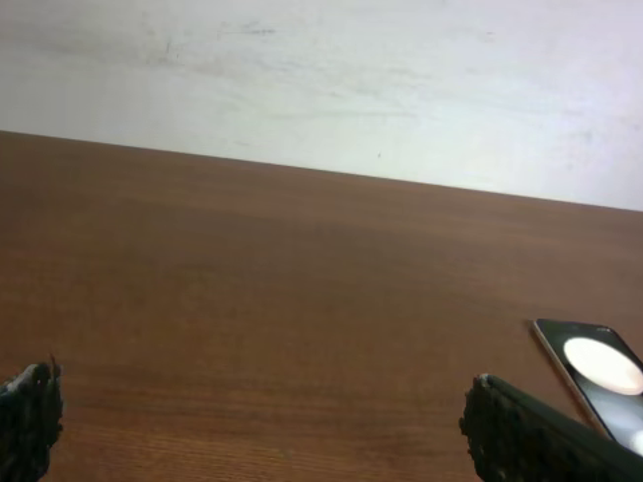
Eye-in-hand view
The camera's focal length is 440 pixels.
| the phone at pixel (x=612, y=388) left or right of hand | Right |
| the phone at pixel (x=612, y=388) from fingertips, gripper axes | 0.256 m right; 0.169 m down; 0.171 m forward |
